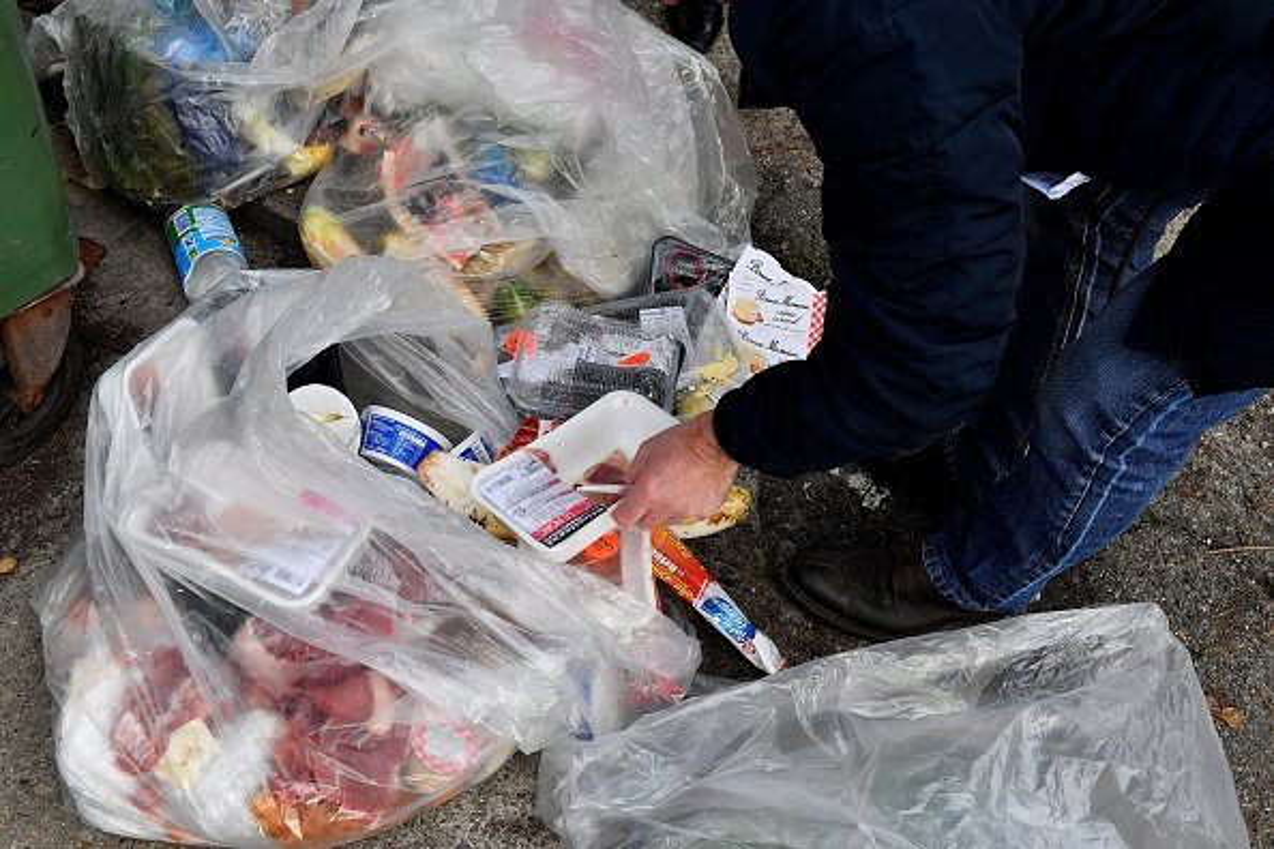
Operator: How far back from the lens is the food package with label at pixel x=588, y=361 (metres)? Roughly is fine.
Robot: 2.3
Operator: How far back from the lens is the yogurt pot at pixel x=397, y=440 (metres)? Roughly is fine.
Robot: 2.1
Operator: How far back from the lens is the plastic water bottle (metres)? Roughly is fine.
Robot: 2.4
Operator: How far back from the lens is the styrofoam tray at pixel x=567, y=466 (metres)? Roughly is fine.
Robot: 2.1
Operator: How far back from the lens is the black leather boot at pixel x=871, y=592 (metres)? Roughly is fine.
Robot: 2.2
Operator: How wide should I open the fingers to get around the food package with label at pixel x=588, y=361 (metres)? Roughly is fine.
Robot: 0.1
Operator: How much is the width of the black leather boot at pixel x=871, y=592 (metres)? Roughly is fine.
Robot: 0.1
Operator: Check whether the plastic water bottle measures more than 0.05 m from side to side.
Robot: Yep.
